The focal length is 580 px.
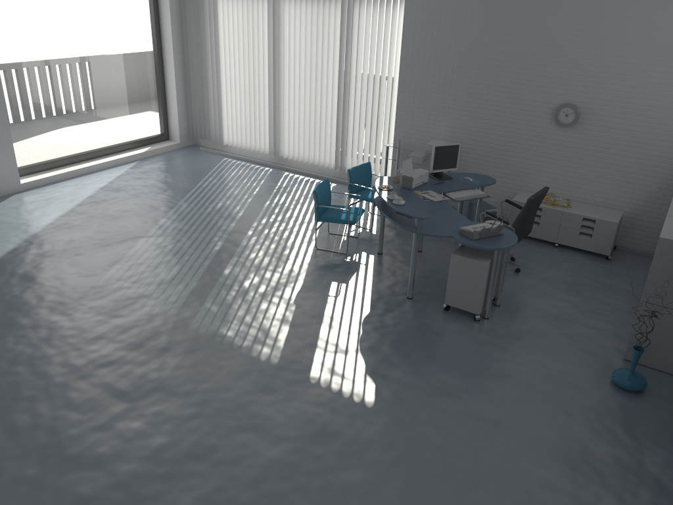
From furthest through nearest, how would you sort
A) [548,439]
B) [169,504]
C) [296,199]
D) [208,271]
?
[296,199] → [208,271] → [548,439] → [169,504]

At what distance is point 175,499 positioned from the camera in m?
3.49

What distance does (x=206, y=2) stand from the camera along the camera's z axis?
9.41m

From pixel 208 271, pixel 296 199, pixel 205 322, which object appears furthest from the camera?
pixel 296 199

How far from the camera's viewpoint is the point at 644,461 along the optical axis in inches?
154

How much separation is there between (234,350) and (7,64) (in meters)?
5.79

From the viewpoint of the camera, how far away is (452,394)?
4491 mm

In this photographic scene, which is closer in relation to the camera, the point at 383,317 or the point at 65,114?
the point at 383,317

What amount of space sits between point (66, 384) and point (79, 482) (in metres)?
1.04

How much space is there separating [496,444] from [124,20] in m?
8.51

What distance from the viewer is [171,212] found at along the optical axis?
7.69 meters

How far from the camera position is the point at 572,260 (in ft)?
22.3

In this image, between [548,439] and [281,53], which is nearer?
[548,439]

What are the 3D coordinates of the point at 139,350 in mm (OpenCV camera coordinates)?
(-1637, 817, 4846)

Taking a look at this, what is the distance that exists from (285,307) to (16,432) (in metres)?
2.44

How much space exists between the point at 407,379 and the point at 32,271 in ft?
13.2

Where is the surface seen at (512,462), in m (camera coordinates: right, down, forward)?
(1.17, 1.39, 3.87)

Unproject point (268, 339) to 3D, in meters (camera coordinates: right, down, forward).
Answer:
(-0.59, 0.76, 5.07)

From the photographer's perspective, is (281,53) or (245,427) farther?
(281,53)

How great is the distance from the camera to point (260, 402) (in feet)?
14.2

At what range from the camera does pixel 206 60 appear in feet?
31.9

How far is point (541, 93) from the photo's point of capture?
23.2 ft

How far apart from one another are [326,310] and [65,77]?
591 centimetres
